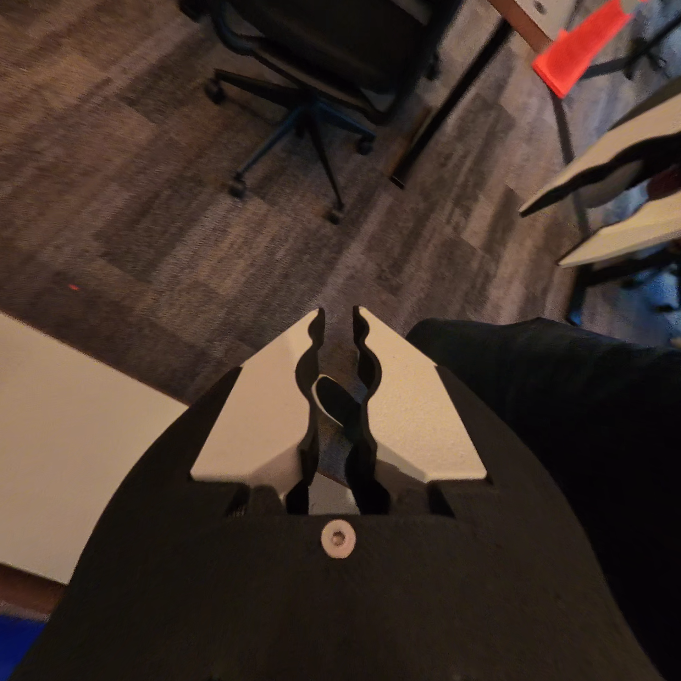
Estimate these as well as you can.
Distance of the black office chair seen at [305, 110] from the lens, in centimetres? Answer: Estimated at 101.3 centimetres.
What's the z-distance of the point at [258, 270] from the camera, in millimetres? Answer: Roughly 1056 millimetres.
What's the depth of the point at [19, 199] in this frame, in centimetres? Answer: 84.9 centimetres from the camera.
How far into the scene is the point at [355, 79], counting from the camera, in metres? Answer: The point at [355, 79] sits about 0.726 metres away.
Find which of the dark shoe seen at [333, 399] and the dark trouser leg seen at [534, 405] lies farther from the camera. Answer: The dark shoe lies farther out.
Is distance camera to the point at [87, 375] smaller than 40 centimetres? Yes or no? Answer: yes
